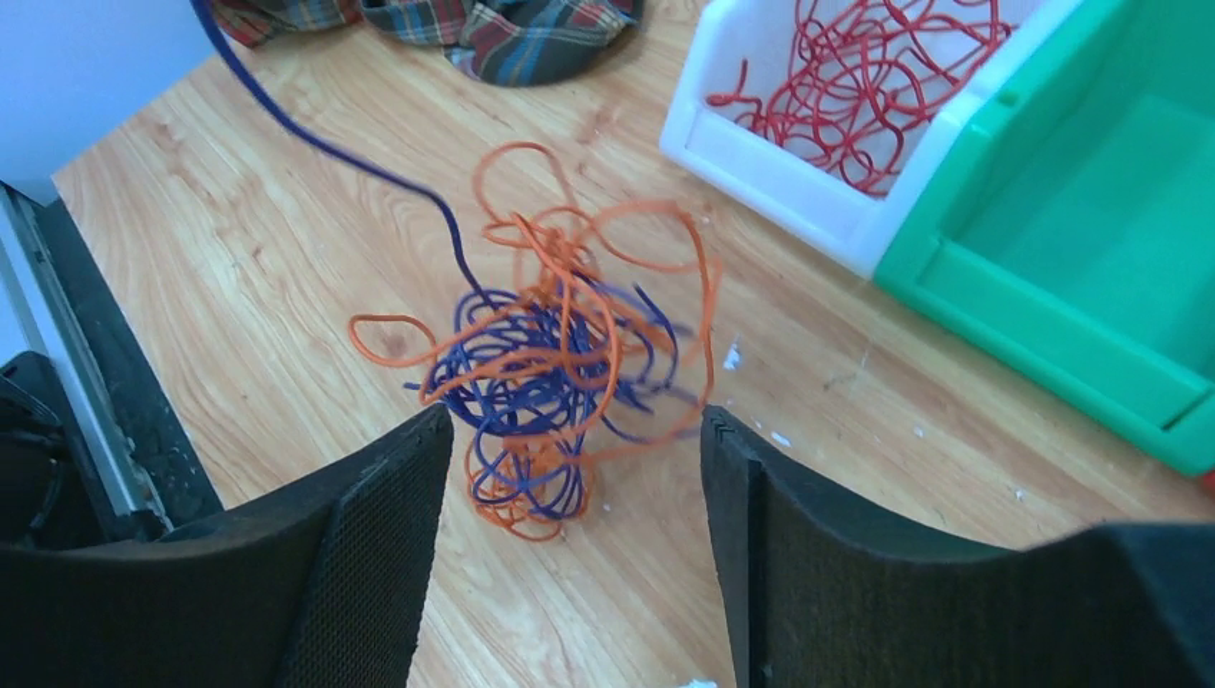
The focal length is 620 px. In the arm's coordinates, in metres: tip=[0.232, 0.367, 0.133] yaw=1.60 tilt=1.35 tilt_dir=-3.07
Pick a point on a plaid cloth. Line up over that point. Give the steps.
Plaid cloth: pixel (516, 42)
Spot straight below the gripper: (651, 521)
Error right in the picture ~ -0.071 m
Error up in the picture ~ 0.288 m
Picture right, in the arm's axes = (cos(yaw), sin(yaw)) = (cos(1.60), sin(1.60)) = (-0.029, 1.000)
Picture up, in the arm's axes = (-sin(yaw), cos(yaw)) = (-1.000, -0.029)
Move = error right * picture right + error up * picture up = -0.071 * (-0.029, 1.000) + 0.288 * (-1.000, -0.029) = (-0.286, -0.079) m
New position = tip + move = (0.232, 0.367) + (-0.286, -0.079) = (-0.054, 0.288) m
Distance to move = sqrt((-0.286)**2 + (-0.079)**2) = 0.297 m
Lined up already (within 0.02 m)? 0.297 >= 0.02, so no
